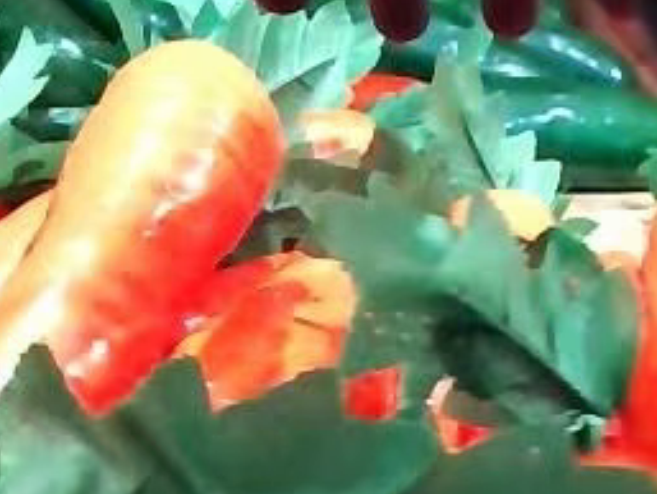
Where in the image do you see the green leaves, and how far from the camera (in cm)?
(407, 252), 11.3 cm

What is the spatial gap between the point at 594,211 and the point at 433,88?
0.112 meters

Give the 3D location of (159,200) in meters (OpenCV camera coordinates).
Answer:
(-0.037, -0.011, 0.185)

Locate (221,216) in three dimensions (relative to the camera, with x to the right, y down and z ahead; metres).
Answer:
(-0.025, -0.008, 0.194)

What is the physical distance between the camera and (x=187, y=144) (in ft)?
0.635

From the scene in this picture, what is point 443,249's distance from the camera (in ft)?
0.377

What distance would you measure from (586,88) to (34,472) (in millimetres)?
297

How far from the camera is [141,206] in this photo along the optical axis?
0.184m

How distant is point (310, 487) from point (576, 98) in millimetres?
276

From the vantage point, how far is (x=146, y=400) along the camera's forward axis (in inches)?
3.97

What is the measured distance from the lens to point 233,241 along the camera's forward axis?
20.1 cm

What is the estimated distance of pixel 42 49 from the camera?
0.873 ft

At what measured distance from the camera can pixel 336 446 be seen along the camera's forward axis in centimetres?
9.6

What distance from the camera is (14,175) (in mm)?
261

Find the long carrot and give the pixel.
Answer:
[126, 226]
